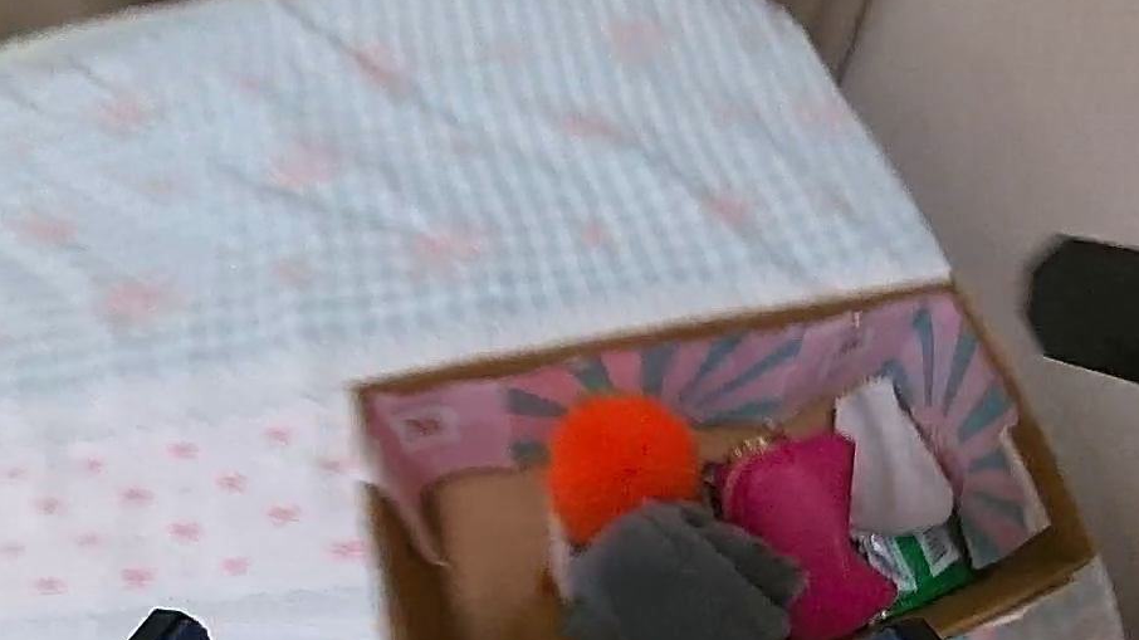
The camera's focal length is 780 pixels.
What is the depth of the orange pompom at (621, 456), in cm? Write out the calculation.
Real size ≈ 7.2 cm
Edge pixels: (547, 488), (691, 428)
Size in the image = √((691 − 547)² + (488 − 428)²) = 156 px
Distance from the camera = focal length × real size / size in the image = 780 × 7.2 / 156 = 36.0 cm
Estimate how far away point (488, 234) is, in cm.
49.3
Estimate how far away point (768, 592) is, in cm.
30.8
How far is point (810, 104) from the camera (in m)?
0.56
